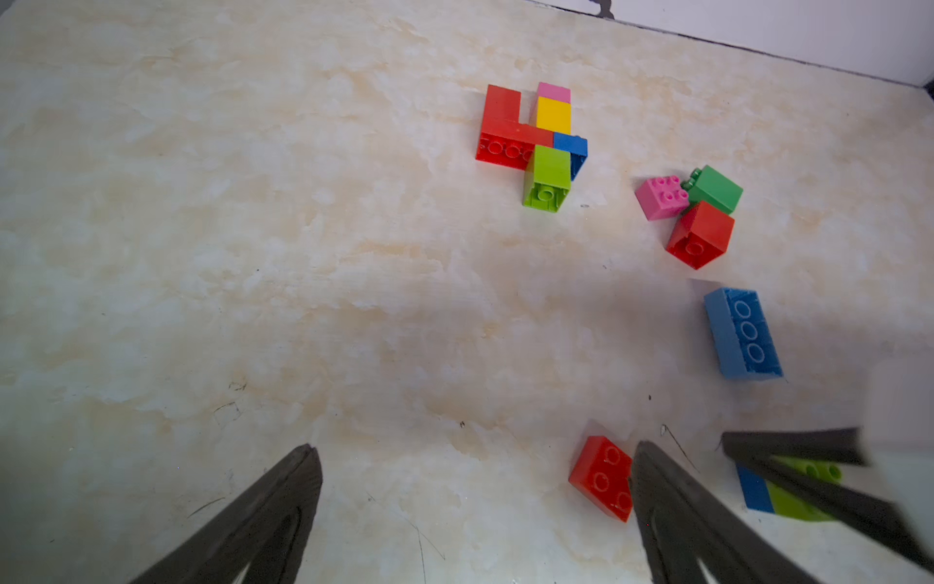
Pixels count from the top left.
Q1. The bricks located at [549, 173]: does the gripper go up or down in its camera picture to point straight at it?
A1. Up.

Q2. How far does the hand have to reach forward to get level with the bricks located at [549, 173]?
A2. 21.3 cm.

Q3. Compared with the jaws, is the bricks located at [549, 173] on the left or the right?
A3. Right.

